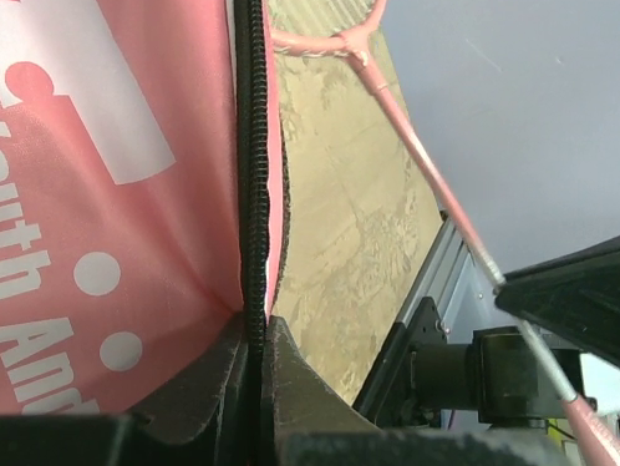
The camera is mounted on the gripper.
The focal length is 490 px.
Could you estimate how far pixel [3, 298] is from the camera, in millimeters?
117 mm
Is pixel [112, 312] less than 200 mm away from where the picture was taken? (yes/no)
yes
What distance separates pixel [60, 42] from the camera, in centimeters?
13.1 cm
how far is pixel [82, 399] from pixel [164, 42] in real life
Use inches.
3.8 in
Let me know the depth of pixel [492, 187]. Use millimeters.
671 mm
